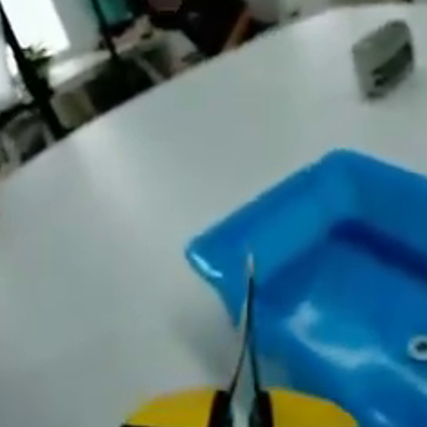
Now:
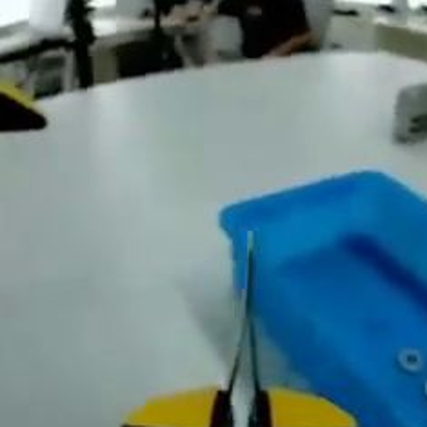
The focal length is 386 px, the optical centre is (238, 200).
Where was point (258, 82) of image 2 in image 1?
[213, 84]
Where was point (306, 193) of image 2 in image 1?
[269, 201]
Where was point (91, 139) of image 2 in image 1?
[69, 196]
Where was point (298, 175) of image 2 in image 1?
[272, 171]
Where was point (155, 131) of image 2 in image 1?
[126, 169]
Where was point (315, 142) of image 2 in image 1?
[283, 129]
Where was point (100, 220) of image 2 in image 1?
[92, 281]
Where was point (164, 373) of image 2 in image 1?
hidden
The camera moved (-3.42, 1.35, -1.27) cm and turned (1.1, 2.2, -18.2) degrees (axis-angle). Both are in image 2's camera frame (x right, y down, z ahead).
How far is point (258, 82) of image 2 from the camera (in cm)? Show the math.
Same point in image 1: (213, 84)
Lens distortion: too large to triangulate
Depth by eye ≈ 70.3 cm
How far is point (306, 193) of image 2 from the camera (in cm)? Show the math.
Same point in image 1: (269, 201)
Lens distortion: small
Without the rotation = (269, 201) rotated by (-1.1, -2.2, 18.2) degrees = (251, 216)
Shift in x = 251 - 306 = -55 px
Pixels from centre = 251 - 238 = 13 px
Depth = (focal length * move right - pixels from centre * move ahead) / shift = (386 * (-3.42) - 13 * (-1.27)) / (-55) = (-1320.12 - (-16.51)) / (-55) = -1303.61 / (-55) = 23.7 cm
